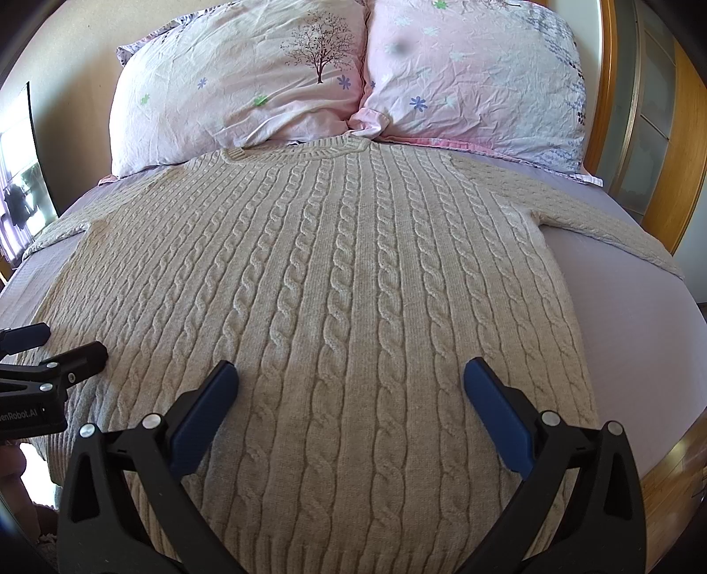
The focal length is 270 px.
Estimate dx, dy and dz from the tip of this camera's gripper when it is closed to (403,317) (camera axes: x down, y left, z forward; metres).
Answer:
(-0.022, -0.024, 0.005)

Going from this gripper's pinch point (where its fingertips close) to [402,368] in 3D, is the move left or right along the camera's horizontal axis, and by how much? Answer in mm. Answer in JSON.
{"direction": "right", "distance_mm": 21}

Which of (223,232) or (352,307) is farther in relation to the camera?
(223,232)

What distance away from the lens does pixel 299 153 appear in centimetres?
33.1

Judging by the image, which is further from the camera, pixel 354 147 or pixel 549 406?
pixel 354 147

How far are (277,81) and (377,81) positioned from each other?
154 mm

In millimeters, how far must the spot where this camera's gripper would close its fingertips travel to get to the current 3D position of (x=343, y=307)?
29

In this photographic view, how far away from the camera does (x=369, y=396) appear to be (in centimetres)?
10.6

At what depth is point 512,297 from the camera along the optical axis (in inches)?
5.54

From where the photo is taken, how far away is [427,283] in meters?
0.15

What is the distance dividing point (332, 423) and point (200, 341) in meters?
0.08

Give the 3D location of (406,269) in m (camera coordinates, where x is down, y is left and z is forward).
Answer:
(-0.011, -0.032, 0.159)

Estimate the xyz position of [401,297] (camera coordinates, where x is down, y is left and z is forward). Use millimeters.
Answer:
(5, -26, 144)

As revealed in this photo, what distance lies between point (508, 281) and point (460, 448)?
108 mm

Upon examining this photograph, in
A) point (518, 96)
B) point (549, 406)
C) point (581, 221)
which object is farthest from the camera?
point (518, 96)

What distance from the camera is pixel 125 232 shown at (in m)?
0.21

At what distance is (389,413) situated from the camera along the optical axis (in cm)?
10.0

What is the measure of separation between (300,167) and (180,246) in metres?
0.16

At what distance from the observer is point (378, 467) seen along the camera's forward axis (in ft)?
0.28

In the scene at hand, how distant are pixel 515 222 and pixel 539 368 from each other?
0.13 m

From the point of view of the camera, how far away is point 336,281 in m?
0.15

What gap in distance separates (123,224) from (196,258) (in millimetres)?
170

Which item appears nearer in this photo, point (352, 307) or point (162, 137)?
point (352, 307)

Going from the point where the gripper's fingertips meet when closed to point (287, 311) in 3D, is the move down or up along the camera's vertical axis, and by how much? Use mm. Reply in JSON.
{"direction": "up", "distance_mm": 25}

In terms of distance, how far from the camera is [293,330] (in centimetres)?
12.9

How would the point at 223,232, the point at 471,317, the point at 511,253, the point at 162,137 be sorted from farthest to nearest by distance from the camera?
the point at 162,137, the point at 223,232, the point at 511,253, the point at 471,317

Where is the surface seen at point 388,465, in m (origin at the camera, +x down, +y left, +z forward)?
(0.066, -0.013, 0.085)
